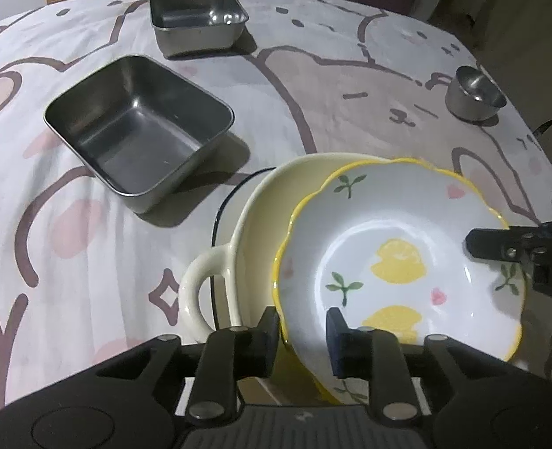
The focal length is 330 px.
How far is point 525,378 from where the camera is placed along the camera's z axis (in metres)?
0.056

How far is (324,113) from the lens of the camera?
0.314 m

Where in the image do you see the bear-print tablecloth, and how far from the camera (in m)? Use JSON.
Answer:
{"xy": [348, 111], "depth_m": 0.324}

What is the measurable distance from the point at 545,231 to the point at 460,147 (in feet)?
0.779

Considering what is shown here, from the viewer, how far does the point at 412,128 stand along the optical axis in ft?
1.106

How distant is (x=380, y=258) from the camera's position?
0.188 m

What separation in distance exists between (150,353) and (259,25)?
16.68 inches

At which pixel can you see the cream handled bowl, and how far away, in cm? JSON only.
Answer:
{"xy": [256, 221], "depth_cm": 17.1}

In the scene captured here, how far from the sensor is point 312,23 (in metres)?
0.412

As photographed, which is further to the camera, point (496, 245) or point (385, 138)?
point (385, 138)

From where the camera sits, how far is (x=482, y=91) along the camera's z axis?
0.399 m

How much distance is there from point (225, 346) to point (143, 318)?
126 mm

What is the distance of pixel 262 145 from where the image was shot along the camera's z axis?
27.7cm

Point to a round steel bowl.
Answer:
(472, 93)

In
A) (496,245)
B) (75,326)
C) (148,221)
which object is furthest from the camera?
(148,221)

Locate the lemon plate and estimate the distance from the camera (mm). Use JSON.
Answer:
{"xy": [396, 265], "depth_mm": 189}

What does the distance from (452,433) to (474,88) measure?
1.676ft

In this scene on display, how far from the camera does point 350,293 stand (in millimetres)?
177

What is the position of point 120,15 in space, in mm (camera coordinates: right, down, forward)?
(-220, -287, 346)

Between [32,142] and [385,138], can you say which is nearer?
[32,142]

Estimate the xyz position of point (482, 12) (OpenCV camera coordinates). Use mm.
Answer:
(1795, -1963, 2056)
